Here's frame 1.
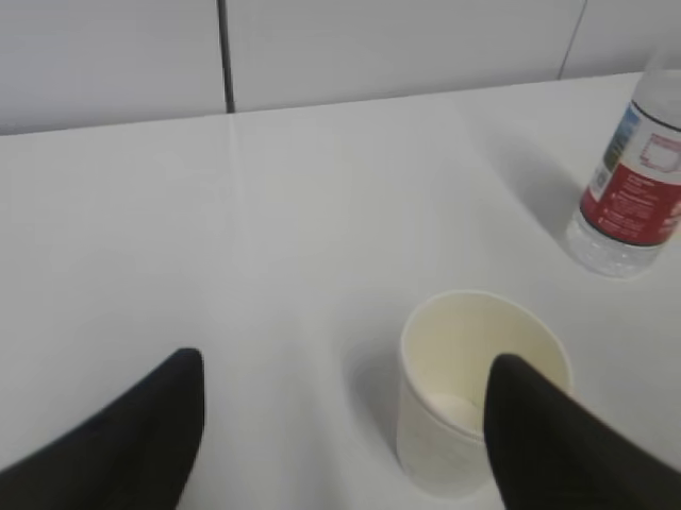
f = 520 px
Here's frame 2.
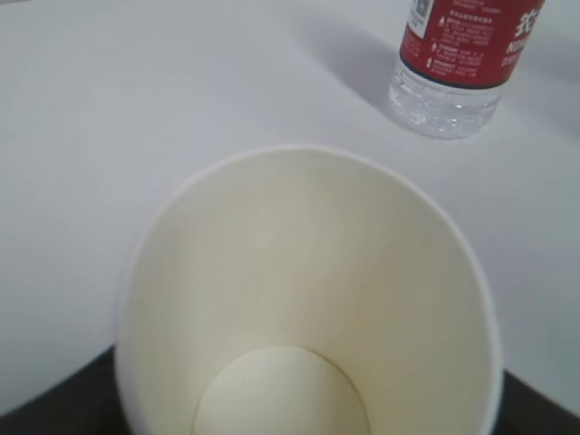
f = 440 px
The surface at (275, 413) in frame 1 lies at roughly 27.5 centimeters from the camera.
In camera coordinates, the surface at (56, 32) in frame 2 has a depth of 30.5 centimeters.
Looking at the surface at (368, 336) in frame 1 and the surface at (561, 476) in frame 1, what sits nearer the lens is the surface at (561, 476) in frame 1.
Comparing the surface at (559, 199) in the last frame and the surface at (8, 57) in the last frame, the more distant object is the surface at (8, 57) in the last frame.
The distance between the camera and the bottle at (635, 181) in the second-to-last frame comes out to 31.6 centimeters.
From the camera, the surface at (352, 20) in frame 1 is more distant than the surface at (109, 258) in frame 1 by 16.2 centimeters.
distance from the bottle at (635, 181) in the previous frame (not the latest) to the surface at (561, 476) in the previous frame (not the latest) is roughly 28.0 centimeters
